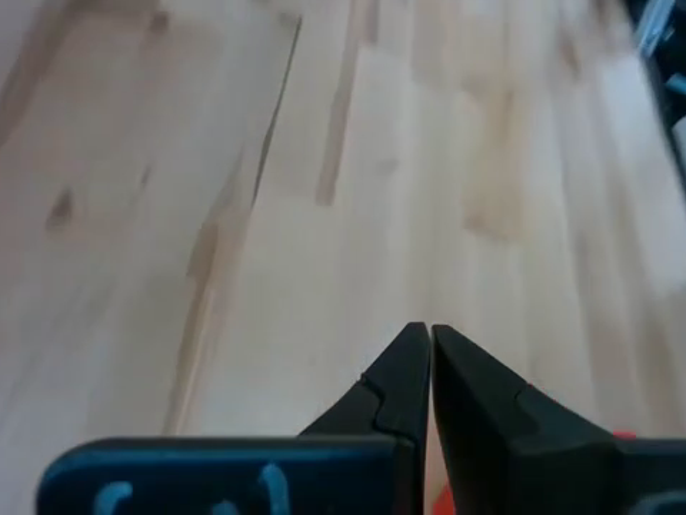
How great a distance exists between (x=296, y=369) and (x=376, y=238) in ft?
0.305

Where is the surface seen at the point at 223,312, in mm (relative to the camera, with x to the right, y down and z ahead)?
(-57, 27, 231)

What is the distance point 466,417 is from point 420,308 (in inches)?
7.62

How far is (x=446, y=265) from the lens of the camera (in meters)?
0.283

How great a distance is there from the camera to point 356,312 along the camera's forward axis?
0.823 ft

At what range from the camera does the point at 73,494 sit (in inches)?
1.46

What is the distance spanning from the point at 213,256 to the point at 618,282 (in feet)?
0.915

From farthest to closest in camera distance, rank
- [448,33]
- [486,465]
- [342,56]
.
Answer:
[448,33]
[342,56]
[486,465]

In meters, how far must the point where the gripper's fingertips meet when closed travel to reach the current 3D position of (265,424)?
0.131

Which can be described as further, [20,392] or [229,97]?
[229,97]

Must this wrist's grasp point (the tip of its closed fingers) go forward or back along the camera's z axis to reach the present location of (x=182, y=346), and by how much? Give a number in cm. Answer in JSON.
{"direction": "forward", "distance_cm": 11.1}

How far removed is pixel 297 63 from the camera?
326 millimetres

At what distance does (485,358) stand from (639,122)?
47.0 centimetres

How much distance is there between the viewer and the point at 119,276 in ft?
0.739

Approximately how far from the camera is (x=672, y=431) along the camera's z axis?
0.897 ft

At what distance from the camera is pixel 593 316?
0.299 m

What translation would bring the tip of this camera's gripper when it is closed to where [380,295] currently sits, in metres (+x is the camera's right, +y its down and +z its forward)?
(0.001, 0.001, 0.152)

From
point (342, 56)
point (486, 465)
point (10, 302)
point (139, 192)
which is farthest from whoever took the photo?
point (342, 56)

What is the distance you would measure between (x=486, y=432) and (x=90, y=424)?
0.184 metres

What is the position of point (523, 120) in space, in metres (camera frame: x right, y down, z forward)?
(0.152, -0.115, 0.376)

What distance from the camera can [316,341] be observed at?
0.778ft

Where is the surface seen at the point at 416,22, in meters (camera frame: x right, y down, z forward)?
(0.064, -0.202, 0.395)

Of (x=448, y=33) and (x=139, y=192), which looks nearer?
(x=139, y=192)

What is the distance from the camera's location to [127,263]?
0.229 metres

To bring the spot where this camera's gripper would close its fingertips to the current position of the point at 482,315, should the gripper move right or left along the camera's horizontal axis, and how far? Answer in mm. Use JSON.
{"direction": "right", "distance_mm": 64}

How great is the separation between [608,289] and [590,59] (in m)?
0.283

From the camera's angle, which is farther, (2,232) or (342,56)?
(342,56)
